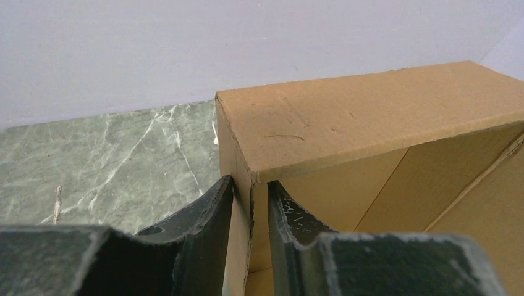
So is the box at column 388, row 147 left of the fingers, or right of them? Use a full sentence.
With respect to the fingers, the box is located on the right.
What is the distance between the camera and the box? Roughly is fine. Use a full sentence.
The distance from the camera to the box is 124 mm.
